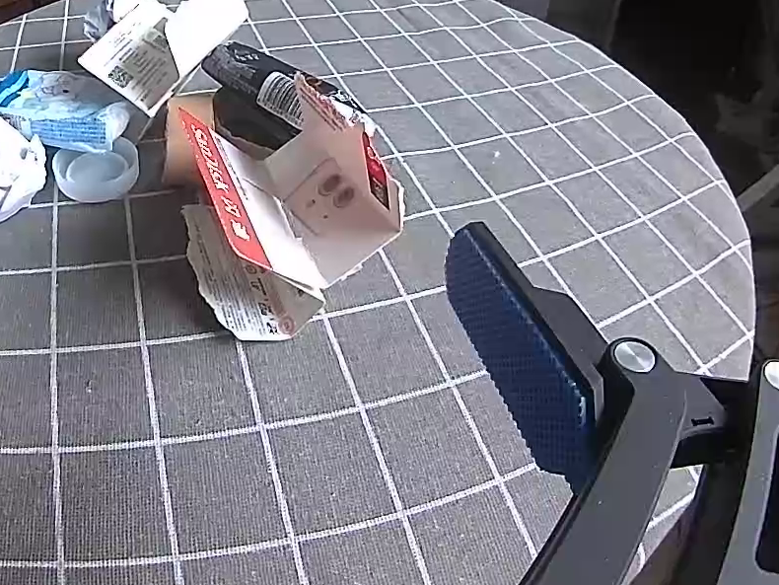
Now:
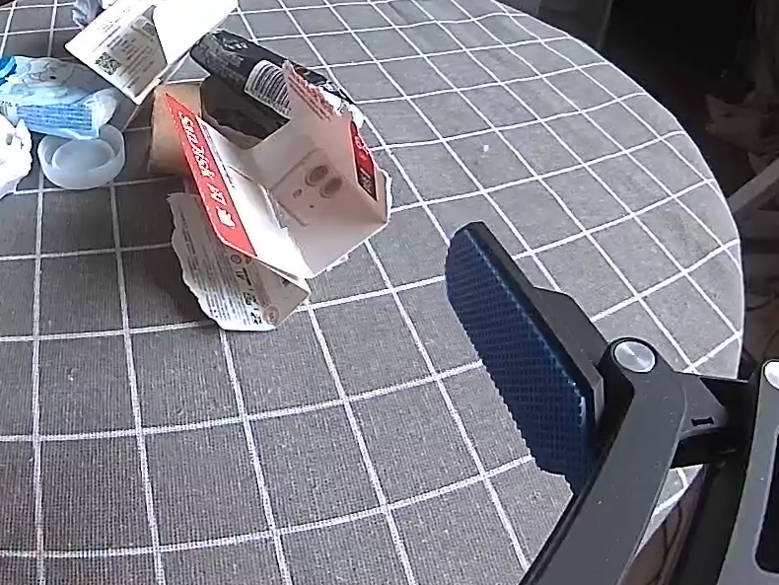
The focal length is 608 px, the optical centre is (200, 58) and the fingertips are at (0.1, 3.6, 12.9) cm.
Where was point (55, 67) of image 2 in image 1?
[68, 81]
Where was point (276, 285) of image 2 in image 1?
[291, 295]
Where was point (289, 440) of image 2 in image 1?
[305, 448]
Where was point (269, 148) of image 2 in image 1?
[282, 159]
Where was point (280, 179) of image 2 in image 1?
[293, 189]
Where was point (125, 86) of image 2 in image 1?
[138, 99]
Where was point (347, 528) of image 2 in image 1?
[364, 534]
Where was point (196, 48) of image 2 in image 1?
[208, 60]
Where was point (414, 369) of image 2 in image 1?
[429, 376]
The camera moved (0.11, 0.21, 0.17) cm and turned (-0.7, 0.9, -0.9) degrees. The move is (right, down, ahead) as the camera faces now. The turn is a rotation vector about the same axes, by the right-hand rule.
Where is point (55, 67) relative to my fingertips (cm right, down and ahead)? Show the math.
In image 1: (68, 81)
Lens distortion: small
Corrected for the turn = (68, 81) rotated by (0.7, -0.9, 0.9) degrees = (58, 71)
Parallax in y = 71 − 67 = 4 px, too small to triangulate
Depth by eye ≈ 31.5 cm
Right of the camera ≈ -7.7 cm
Down from the camera ≈ 0.5 cm
Offset = (right, down, depth) − fingertips = (-7.7, 0.5, 31.5) − (0.1, 3.6, 12.9) = (-7.8, -3.1, 18.6) cm
Between the fingers? no
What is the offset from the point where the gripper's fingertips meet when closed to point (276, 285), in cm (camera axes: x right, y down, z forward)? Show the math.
In image 1: (291, 295)
Lens distortion: too large to triangulate
Depth by eye ≈ 21.0 cm
Right of the camera ≈ 2.8 cm
Down from the camera ≈ 8.3 cm
Offset = (right, down, depth) − fingertips = (2.8, 8.3, 21.0) − (0.1, 3.6, 12.9) = (2.7, 4.7, 8.1) cm
Between the fingers? no
